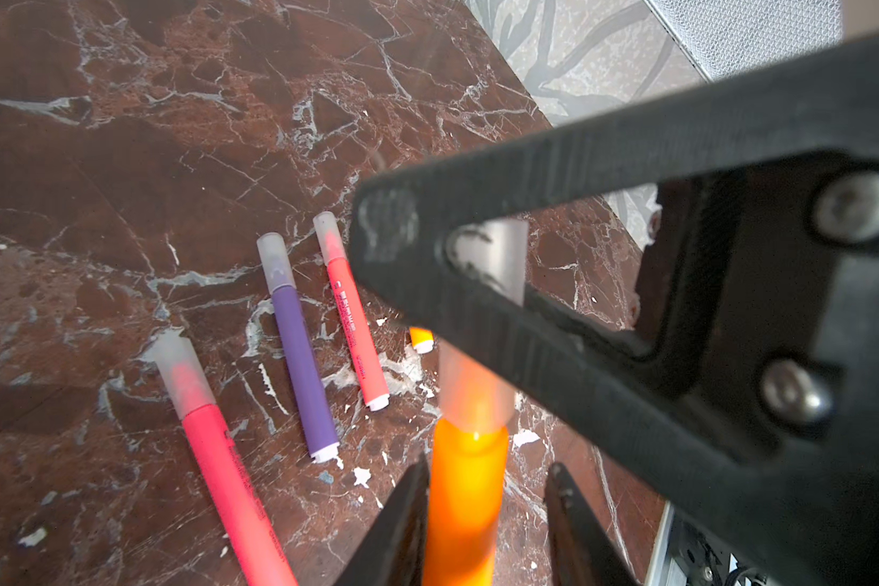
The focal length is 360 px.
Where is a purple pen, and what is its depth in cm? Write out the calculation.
Location: (309, 389)
Edges: (267, 233), (327, 460)
Size in pixels = √((327 - 267)² + (460 - 233)²) = 235 px
Actual size ≈ 13.6 cm
Depth = focal length · actual size / size in pixels = 360 · 13.6 / 235 = 20.8 cm
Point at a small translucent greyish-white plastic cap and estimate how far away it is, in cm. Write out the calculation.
Location: (270, 242)
Edges: (268, 233), (282, 286)
Size in pixels = √((282 - 268)² + (286 - 233)²) = 55 px
Actual size ≈ 3.5 cm
Depth = focal length · actual size / size in pixels = 360 · 3.5 / 55 = 22.9 cm
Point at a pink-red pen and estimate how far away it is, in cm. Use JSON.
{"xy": [241, 512], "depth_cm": 16.8}
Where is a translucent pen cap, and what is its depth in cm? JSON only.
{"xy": [170, 351], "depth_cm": 18.2}
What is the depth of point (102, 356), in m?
0.173
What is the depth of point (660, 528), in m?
0.337
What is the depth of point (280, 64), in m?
0.318
